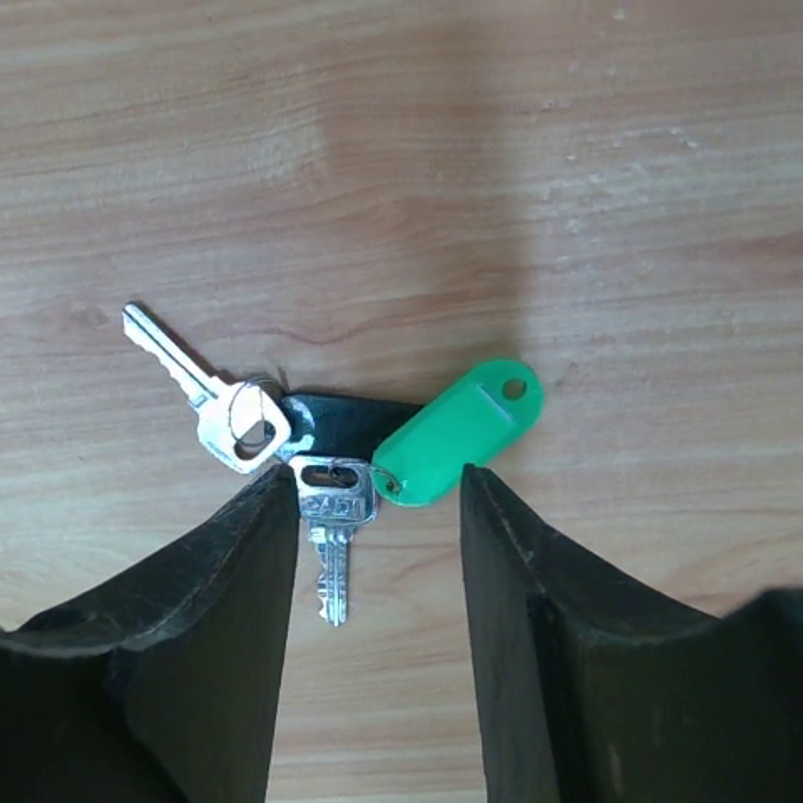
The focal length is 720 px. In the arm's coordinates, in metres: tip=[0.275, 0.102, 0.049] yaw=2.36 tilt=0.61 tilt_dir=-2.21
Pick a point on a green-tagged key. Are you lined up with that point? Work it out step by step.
Green-tagged key: pixel (482, 414)
Going straight down, the gripper lands at: (370, 431)
Gap right in the image ≈ 0.028 m
Gap up in the image ≈ 0.006 m
Image right, in the arm's axes = (cos(yaw), sin(yaw)) = (cos(2.36), sin(2.36)) = (-0.710, 0.704)
Image up, in the arm's axes = (-sin(yaw), cos(yaw)) = (-0.704, -0.710)
Move = gap right * image right + gap up * image up = 0.028 * (-0.710, 0.704) + 0.006 * (-0.704, -0.710) = (-0.024, 0.015) m
Target = tip + move = (0.275, 0.102) + (-0.024, 0.015) = (0.251, 0.117) m
Length of the move = sqrt((-0.024)^2 + 0.015^2) = 0.028 m
Lined up (within 0.02 m)? 0.028 >= 0.02, so no
